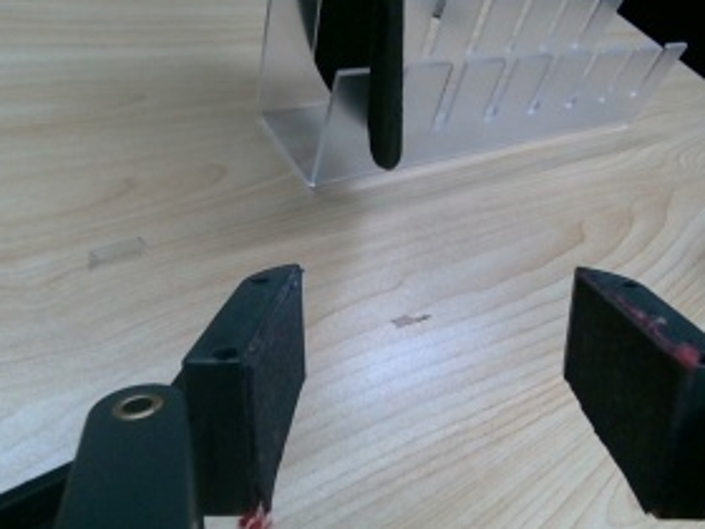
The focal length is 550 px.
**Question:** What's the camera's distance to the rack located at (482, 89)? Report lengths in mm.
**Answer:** 292

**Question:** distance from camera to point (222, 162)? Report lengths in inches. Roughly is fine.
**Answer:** 11

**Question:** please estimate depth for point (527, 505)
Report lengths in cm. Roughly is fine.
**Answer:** 20

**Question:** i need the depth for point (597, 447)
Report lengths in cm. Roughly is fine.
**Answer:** 22

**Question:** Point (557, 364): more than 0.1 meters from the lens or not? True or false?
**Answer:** true

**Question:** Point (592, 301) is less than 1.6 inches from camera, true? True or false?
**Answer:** false

